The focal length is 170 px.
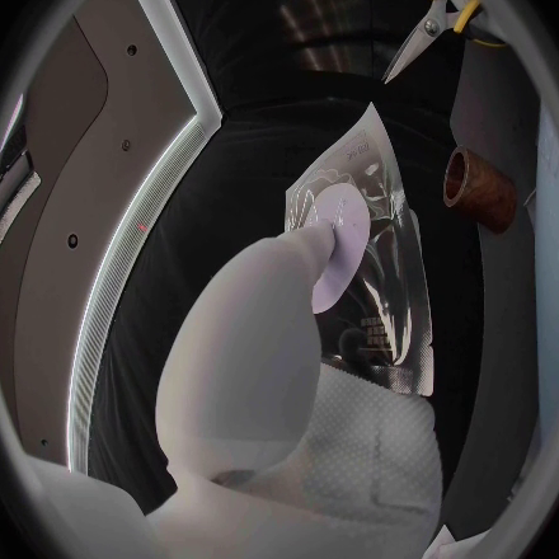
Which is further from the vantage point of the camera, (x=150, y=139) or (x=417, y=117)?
(x=150, y=139)

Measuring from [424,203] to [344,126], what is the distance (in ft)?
1.854

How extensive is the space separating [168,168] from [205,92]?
1.959 feet

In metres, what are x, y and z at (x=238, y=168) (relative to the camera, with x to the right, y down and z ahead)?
(-0.259, -0.552, 0.966)

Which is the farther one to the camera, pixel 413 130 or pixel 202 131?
pixel 202 131

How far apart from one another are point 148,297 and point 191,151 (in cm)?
98.8

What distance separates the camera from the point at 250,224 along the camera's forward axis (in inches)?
30.76

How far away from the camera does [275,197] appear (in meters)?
0.791

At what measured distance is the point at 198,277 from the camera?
0.779 m

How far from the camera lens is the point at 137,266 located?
1012 mm

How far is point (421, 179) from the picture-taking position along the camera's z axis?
0.582 meters

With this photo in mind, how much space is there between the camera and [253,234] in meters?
0.758

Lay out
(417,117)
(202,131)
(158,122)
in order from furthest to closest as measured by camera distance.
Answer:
(202,131), (158,122), (417,117)

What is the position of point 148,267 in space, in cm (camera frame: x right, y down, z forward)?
(-88.3, -6.1, 95.9)

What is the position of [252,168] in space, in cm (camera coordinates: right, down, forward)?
(-16.2, -52.2, 92.2)

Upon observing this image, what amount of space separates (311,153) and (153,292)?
1.109 m

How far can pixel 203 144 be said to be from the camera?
48.62 inches

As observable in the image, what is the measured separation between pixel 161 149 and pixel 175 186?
0.874 ft

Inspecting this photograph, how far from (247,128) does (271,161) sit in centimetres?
49.1

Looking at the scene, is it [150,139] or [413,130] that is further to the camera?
[150,139]

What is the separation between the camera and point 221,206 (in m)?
0.892

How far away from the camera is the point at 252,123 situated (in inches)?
43.84

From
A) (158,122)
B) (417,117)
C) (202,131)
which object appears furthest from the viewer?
(202,131)
